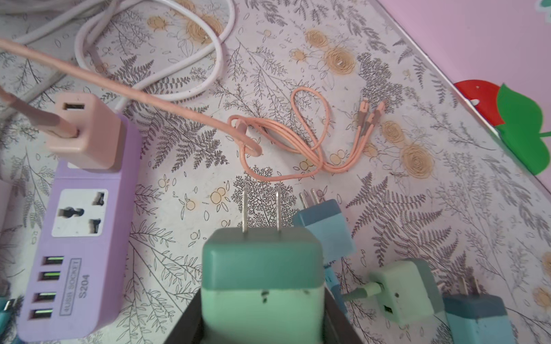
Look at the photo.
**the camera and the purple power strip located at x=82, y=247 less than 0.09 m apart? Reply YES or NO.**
NO

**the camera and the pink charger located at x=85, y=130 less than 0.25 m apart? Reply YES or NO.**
YES

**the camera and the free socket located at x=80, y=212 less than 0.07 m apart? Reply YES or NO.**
NO

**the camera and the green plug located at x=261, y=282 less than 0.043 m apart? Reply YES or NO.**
NO

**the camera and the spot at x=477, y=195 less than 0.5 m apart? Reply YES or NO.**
YES

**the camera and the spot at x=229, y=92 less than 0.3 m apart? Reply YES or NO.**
YES

